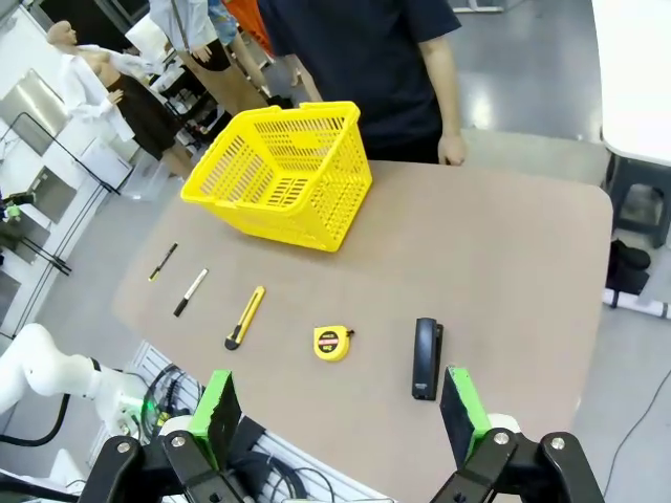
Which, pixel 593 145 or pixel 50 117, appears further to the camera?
pixel 50 117

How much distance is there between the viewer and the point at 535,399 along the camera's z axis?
0.456m

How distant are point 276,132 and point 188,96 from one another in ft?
8.121

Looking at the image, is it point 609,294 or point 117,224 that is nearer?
point 609,294

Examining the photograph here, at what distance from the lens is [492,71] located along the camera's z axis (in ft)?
7.080

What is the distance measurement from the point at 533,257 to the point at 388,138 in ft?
1.672

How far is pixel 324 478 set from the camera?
0.662 metres

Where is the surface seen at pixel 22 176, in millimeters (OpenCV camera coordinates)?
(-2965, -804, 2663)

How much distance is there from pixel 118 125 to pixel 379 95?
5.743 ft

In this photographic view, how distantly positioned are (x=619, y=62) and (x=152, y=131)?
233.4 cm

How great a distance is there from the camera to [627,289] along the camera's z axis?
1.177m

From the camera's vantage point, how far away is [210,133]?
292.4cm

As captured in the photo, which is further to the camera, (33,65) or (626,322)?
(33,65)

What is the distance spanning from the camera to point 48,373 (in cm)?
68.4

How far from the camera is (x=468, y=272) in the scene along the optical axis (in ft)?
1.967

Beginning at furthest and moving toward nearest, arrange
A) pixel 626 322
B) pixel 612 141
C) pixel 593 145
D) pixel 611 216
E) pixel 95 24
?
pixel 95 24, pixel 593 145, pixel 626 322, pixel 612 141, pixel 611 216

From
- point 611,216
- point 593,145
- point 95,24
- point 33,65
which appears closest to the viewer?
point 611,216

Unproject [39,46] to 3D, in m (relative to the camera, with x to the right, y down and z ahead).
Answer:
(-2.801, -2.029, 2.362)

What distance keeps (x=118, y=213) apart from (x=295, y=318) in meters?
3.247

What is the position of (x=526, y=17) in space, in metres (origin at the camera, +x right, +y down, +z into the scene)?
(1.520, -1.950, 2.326)

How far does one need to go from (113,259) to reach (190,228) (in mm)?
2293

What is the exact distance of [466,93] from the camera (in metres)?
2.146

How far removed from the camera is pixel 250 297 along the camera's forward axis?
0.785 metres
